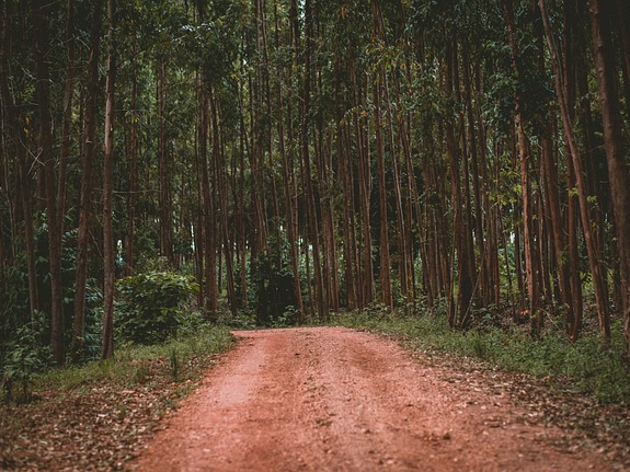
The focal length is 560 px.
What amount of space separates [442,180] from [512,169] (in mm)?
2066

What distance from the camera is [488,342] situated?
35.1 ft

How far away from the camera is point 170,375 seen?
949 cm

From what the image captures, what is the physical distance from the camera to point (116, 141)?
72.6 ft

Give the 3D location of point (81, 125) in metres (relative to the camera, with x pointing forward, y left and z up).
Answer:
(17.26, 7.14, 3.39)

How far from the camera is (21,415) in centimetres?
729

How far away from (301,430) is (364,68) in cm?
1370

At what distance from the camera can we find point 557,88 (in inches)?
368

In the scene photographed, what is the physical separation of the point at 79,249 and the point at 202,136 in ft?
41.9

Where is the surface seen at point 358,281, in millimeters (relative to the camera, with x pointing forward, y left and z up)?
(21405, -1665, -1748)

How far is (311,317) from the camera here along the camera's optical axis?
2289cm

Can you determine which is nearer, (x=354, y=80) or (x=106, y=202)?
(x=106, y=202)

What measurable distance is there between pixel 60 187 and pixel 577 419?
34.1ft

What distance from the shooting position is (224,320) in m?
23.7

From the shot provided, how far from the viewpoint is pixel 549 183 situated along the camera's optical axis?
10.5 meters

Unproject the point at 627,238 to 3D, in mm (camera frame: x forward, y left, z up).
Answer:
(7629, -4229, -30)

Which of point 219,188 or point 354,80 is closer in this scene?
point 354,80

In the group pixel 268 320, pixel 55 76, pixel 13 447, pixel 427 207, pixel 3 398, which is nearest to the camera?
pixel 13 447

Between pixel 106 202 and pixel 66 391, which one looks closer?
pixel 66 391

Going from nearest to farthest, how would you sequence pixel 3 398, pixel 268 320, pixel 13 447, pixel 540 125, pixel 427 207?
pixel 13 447
pixel 3 398
pixel 540 125
pixel 427 207
pixel 268 320

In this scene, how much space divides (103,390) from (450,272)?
28.4ft

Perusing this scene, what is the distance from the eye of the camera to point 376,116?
1723cm

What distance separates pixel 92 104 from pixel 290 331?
869 cm
